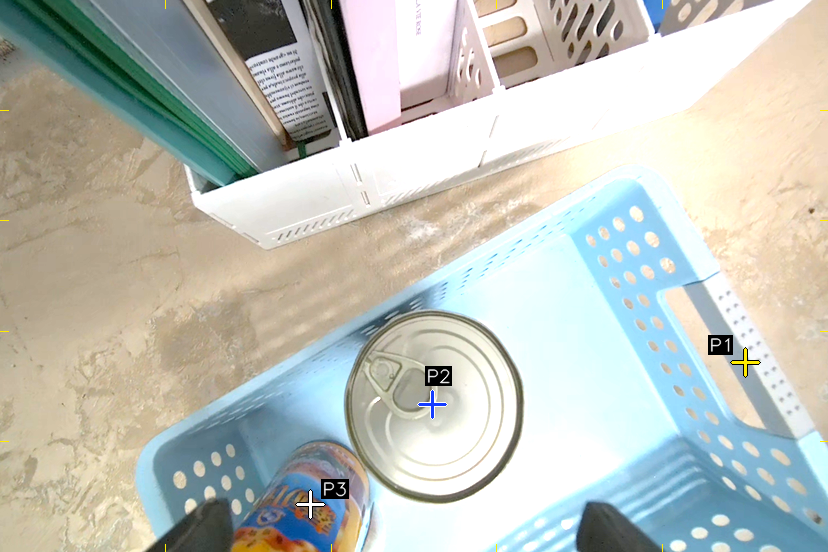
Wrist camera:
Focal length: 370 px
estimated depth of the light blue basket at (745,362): 17.6 centimeters
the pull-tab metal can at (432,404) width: 7.2 centimeters
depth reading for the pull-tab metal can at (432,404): 14.9 centimeters
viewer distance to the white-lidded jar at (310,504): 17.1 centimeters
